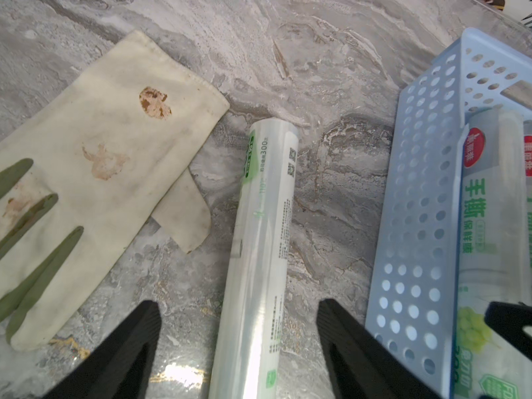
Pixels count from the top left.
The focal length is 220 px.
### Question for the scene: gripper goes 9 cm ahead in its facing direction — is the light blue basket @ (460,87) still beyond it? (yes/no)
yes

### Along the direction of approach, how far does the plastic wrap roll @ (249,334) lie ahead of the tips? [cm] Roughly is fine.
4 cm

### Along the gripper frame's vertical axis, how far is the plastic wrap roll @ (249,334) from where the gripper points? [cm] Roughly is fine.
down 7 cm

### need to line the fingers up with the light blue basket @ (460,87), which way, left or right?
right

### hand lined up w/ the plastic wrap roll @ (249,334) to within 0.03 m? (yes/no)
no

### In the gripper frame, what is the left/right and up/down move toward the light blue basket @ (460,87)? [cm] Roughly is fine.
right 20 cm / up 7 cm

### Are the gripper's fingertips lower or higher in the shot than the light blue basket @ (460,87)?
lower

